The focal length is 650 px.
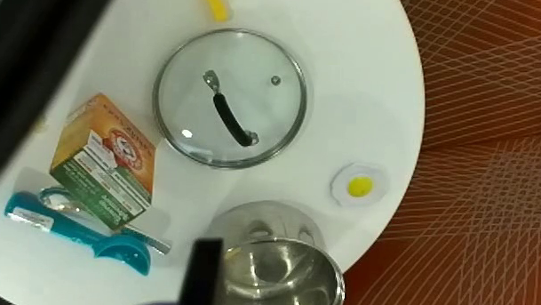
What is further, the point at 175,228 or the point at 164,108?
the point at 175,228

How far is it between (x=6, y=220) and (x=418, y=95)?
50.5cm

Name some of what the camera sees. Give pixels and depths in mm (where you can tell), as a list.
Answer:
- orange-and-green box (107, 162): 618 mm
- glass lid (192, 103)
- steel pot (273, 222): 756 mm
- teal scoop (75, 227): 763 mm
- round white table (363, 45): 713 mm

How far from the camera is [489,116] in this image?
1.078 meters

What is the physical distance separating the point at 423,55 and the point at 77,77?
0.547 meters

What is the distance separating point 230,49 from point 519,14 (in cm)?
53.1

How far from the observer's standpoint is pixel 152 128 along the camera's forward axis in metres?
0.733

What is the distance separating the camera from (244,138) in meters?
0.683

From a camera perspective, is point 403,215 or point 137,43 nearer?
point 137,43

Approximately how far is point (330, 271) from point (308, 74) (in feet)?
0.741

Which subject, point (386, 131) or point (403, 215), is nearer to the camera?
point (386, 131)

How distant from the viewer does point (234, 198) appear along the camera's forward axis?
0.791 m

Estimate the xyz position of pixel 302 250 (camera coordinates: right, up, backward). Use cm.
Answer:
(3.8, -11.6, -76.6)

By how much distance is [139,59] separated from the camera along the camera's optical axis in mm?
692

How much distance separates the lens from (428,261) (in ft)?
3.076

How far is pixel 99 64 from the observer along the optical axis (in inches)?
27.14

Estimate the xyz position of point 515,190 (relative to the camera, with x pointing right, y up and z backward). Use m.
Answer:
(0.384, -0.060, -1.015)

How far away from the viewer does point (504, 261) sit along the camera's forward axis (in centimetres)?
93.0
